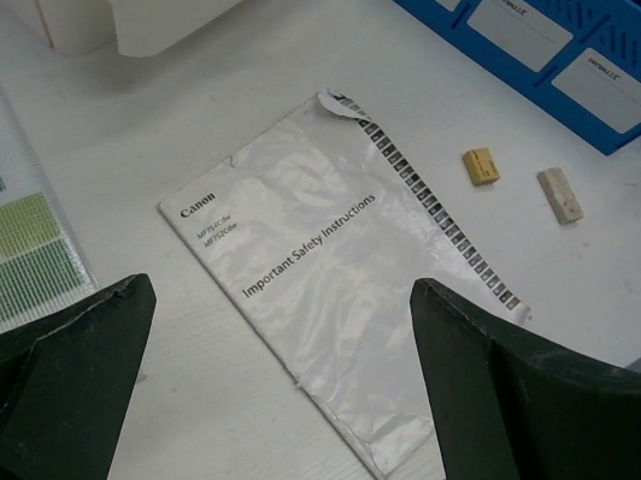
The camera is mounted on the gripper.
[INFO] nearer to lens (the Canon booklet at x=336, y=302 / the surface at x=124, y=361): surface at x=124, y=361
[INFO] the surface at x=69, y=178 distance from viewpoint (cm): 35
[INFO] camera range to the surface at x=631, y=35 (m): 0.41
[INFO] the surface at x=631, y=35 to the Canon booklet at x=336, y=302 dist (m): 0.34
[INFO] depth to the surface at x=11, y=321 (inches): 12
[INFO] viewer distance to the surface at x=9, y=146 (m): 0.34
